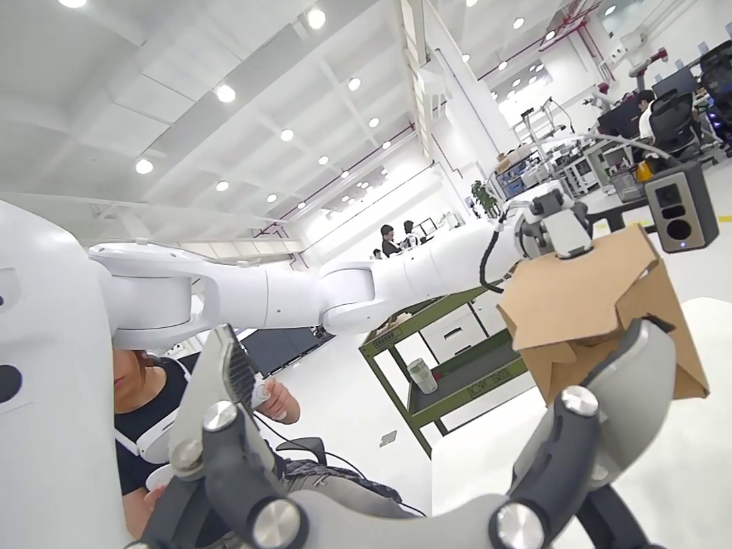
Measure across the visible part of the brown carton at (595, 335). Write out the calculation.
Real span ≈ 8.5 cm
Edges: (524, 361), (680, 305)
Apparent span = √((680 - 524)² + (361 - 305)²) = 166 px
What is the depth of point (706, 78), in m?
3.114
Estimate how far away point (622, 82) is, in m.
5.482
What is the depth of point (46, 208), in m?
3.571
